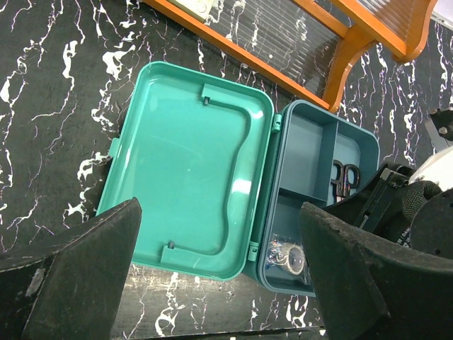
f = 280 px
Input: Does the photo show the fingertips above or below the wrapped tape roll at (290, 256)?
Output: The fingertips appear above the wrapped tape roll at (290, 256) in the photo.
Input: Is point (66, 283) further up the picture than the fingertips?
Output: No.
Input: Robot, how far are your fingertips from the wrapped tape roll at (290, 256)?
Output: 0.193m away.
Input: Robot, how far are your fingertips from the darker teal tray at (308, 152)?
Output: 0.236m away.
